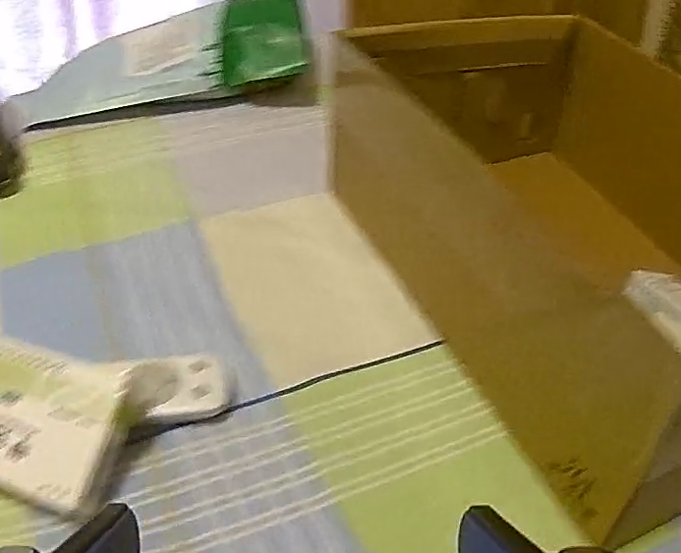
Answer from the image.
camera-to-spot at (288, 511) distance - 13.1 inches
the spot at (132, 289) distance to camera - 17.7 inches
the spot at (272, 278)/the spot at (312, 70) farther from lens - The spot at (312, 70)
deeper of the spot at (469, 39) and the spot at (622, 461) - The spot at (469, 39)
sensor-to-spot at (512, 93) distance - 21.6 inches
est. distance the spot at (272, 278) to the spot at (469, 39) - 8.7 inches
line length the spot at (312, 70) to the spot at (622, 461) - 20.9 inches
